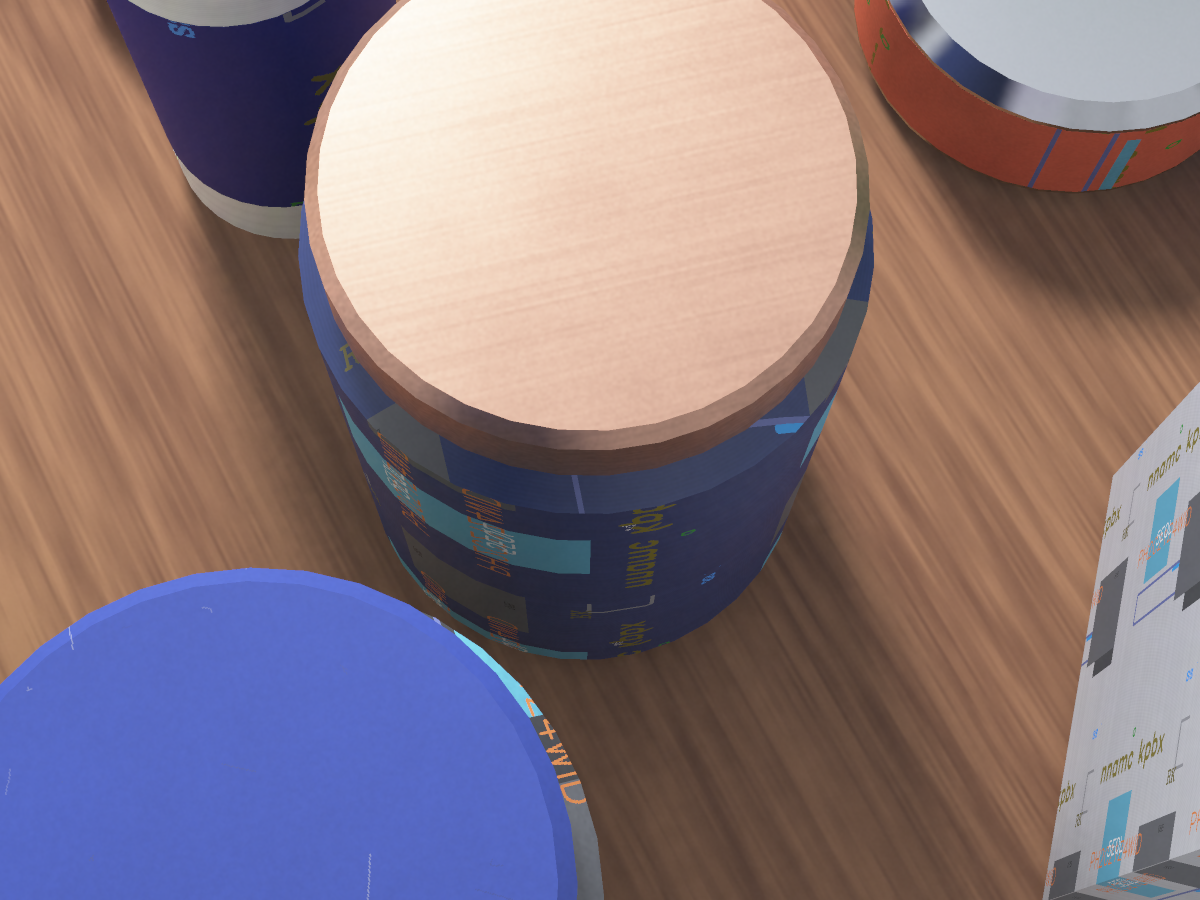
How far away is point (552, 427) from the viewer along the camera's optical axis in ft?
0.785

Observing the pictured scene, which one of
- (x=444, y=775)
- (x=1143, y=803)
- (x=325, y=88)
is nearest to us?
(x=444, y=775)

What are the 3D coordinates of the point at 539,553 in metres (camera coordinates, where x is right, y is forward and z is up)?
(-0.009, 0.279, -0.015)

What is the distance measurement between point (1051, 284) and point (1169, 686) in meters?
0.115

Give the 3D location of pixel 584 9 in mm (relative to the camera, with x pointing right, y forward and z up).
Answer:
(-2, 258, 60)

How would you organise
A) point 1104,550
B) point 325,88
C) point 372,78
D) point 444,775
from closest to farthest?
1. point 444,775
2. point 372,78
3. point 325,88
4. point 1104,550

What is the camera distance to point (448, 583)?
32.4cm

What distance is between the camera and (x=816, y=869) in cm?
34.4

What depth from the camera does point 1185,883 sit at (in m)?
0.285

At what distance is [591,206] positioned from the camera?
24.9 centimetres

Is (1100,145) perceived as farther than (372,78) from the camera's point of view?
Yes

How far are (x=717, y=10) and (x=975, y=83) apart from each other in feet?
0.378

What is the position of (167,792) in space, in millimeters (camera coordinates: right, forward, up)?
(-45, 197, -36)

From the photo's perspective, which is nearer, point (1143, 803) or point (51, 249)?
point (1143, 803)

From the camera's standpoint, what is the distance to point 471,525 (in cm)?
27.5

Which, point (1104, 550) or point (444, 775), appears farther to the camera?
point (1104, 550)

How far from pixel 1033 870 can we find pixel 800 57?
0.546 ft

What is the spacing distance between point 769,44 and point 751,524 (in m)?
0.078

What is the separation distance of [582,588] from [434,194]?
3.00 inches

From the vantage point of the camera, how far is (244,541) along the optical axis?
0.362 m

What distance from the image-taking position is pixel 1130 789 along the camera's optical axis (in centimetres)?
29.9

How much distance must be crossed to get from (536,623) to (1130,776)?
0.333 ft

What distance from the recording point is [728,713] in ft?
1.159
